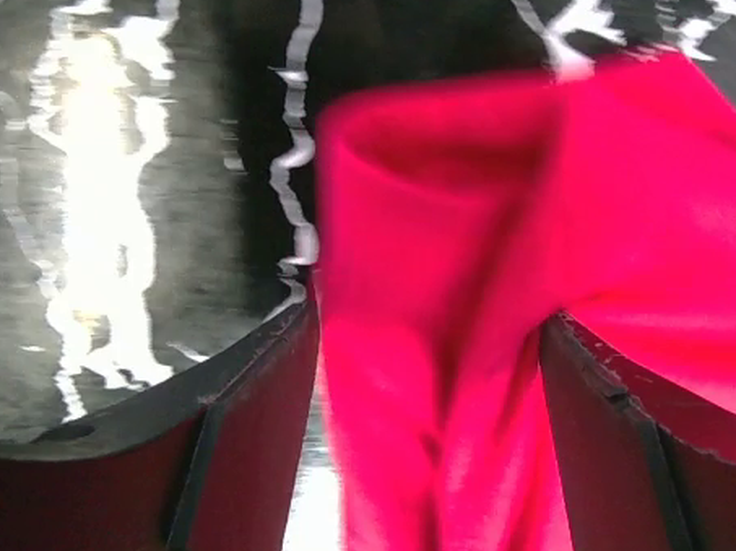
Is the red t-shirt at (692,251) rightward of where the gripper currently is? yes
How far ahead of the fingertips is the red t-shirt at (692,251), measured along the gripper's pointing direction, in inches? Number only. 0.6
